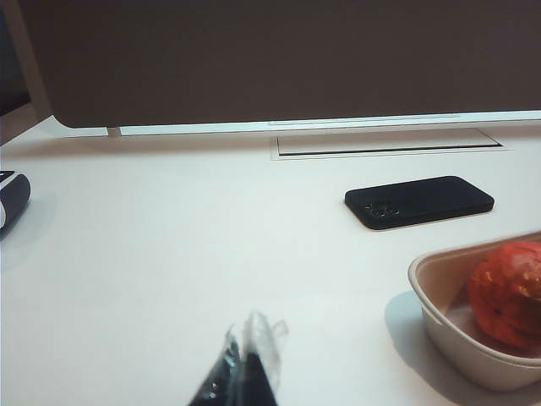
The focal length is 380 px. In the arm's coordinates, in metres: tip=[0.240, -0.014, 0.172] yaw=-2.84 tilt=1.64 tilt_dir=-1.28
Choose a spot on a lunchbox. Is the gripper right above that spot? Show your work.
Lunchbox: pixel (461, 348)
Going straight down, the gripper lands: below the image
Offset right in the image ≈ 0.117 m
Offset up in the image ≈ 0.111 m
Image right, in the arm's axes = (cos(yaw), sin(yaw)) = (cos(-2.84), sin(-2.84)) = (-0.955, -0.297)
Image up, in the arm's axes = (-sin(yaw), cos(yaw)) = (0.297, -0.955)
Move = offset right · image right + offset up · image up = 0.117 · (-0.955, -0.297) + 0.111 · (0.297, -0.955) = (-0.079, -0.141) m
Goal = tip + move = (0.240, -0.014) + (-0.079, -0.141) = (0.161, -0.155) m
Distance to move = √((-0.079)² + (-0.141)²) = 0.162 m
Lined up (within 0.02 m)? 0.162 ≥ 0.02, so no
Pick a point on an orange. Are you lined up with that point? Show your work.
Orange: pixel (509, 292)
Going straight down, the gripper lands: below the image
Offset right in the image ≈ 0.157 m
Offset up in the image ≈ 0.139 m
Image right, in the arm's axes = (cos(yaw), sin(yaw)) = (cos(-2.84), sin(-2.84)) = (-0.955, -0.297)
Image up, in the arm's axes = (-sin(yaw), cos(yaw)) = (0.297, -0.955)
Move = offset right · image right + offset up · image up = 0.157 · (-0.955, -0.297) + 0.139 · (0.297, -0.955) = (-0.109, -0.179) m
Goal = tip + move = (0.240, -0.014) + (-0.109, -0.179) = (0.131, -0.193) m
Distance to move = √((-0.109)² + (-0.179)²) = 0.210 m
Lined up (within 0.02 m)? 0.210 ≥ 0.02, so no
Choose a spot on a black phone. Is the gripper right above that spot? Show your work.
Black phone: pixel (418, 201)
Going straight down, the gripper lands: below the image
Offset right in the image ≈ 0.170 m
Offset up in the image ≈ 0.350 m
Image right, in the arm's axes = (cos(yaw), sin(yaw)) = (cos(-2.84), sin(-2.84)) = (-0.955, -0.297)
Image up, in the arm's axes = (-sin(yaw), cos(yaw)) = (0.297, -0.955)
Move = offset right · image right + offset up · image up = 0.170 · (-0.955, -0.297) + 0.350 · (0.297, -0.955) = (-0.058, -0.385) m
Goal = tip + move = (0.240, -0.014) + (-0.058, -0.385) = (0.182, -0.399) m
Distance to move = √((-0.058)² + (-0.385)²) = 0.389 m
Lined up (within 0.02 m)? 0.389 ≥ 0.02, so no
